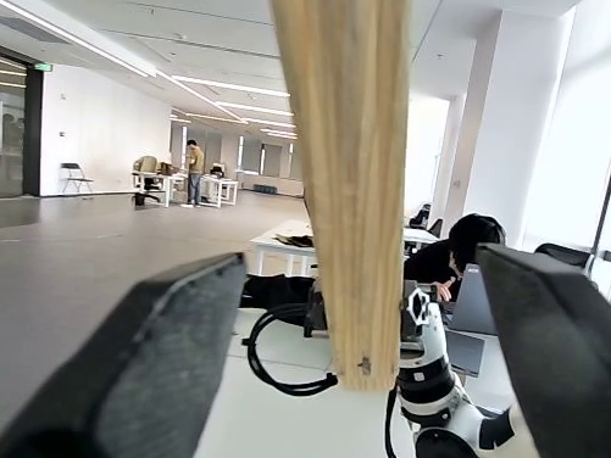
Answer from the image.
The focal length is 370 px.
(1) What's the length of the vector from point (375, 263) to point (356, 152)?
[A] 2.6 in
[B] 1.7 in
[C] 4.1 in
[D] 6.5 in
Solution: B
(2) Depth estimate for point (356, 152), please.
[A] 5.3 in
[B] 3.8 in
Solution: B
(3) i need the depth for point (375, 263)
[A] 2.8 in
[B] 4.8 in
[C] 1.6 in
Solution: B
(4) What depth would a depth sensor at the camera report for point (396, 274)?
[A] 3.0 in
[B] 5.0 in
[C] 8.2 in
Solution: B
